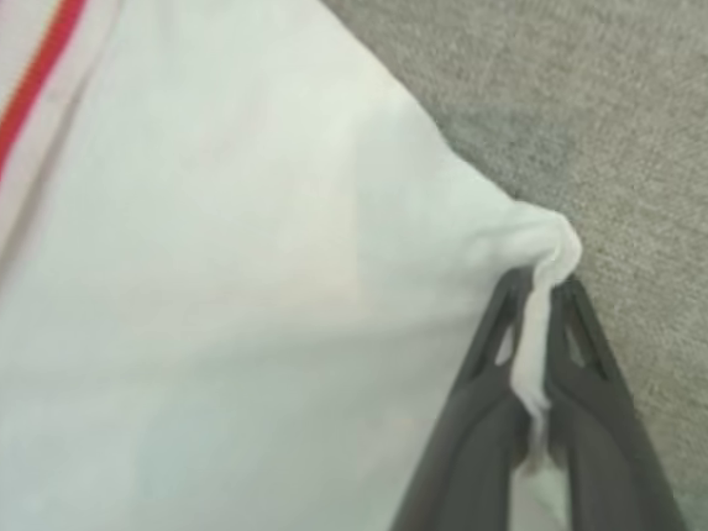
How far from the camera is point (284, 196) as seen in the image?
101 mm

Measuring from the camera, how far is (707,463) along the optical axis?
3.75 inches

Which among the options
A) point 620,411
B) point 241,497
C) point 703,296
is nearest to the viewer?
point 620,411

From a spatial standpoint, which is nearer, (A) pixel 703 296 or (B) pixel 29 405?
(A) pixel 703 296

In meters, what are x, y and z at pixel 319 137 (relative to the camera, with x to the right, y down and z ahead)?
(-0.005, -0.020, 0.100)

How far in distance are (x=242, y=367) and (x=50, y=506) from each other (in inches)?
1.63

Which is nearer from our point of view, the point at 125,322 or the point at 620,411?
the point at 620,411

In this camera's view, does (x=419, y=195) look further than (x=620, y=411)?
Yes

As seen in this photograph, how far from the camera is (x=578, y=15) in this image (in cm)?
9.0

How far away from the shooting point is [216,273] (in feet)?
0.342

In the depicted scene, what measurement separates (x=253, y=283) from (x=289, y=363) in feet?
0.048

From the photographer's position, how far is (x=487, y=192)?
0.309ft

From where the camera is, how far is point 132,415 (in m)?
0.113

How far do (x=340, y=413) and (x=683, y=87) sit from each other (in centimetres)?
7.8

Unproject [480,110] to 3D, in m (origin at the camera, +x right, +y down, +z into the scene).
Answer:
(0.020, -0.025, 0.096)

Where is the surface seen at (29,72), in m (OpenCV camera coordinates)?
(-0.048, -0.029, 0.103)

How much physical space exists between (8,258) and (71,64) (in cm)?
3.3

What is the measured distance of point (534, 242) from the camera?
94mm

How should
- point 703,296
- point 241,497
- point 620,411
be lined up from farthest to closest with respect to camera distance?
point 241,497 > point 703,296 > point 620,411

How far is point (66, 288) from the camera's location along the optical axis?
110mm

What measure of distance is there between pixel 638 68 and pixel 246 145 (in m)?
0.064

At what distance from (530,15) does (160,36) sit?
5.8 centimetres

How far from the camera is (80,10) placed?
0.332ft
